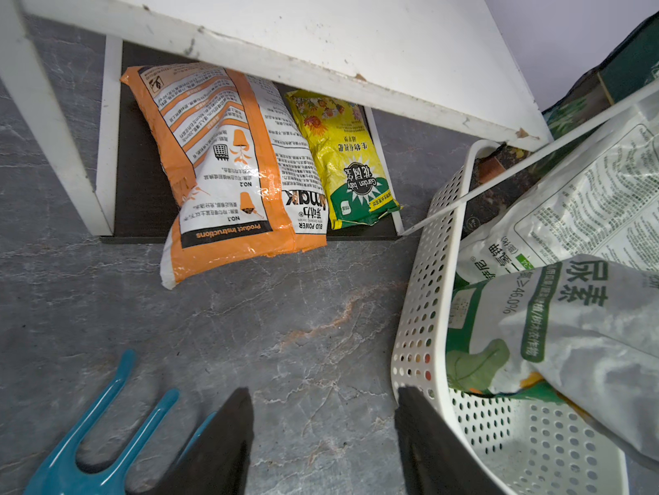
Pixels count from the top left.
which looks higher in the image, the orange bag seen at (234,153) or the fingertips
In the image, the orange bag seen at (234,153) appears higher than the fingertips.
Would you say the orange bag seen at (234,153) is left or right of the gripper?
Hmm, left.
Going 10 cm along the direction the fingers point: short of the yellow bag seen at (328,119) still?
yes
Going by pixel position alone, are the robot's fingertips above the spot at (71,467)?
Yes.
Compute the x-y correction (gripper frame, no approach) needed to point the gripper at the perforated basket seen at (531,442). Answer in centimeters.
Shift 23.4 cm to the right and 23.6 cm down.
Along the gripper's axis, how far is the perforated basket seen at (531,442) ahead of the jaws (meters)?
0.120 m from the fingertips.
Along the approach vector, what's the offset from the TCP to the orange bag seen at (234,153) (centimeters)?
About 13.4 cm, forward only.
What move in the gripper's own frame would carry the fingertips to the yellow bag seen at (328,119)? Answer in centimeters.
The hand-frame displacement from the fingertips to the yellow bag seen at (328,119) is 0.7 cm to the right, 6.6 cm up and 24.6 cm forward.
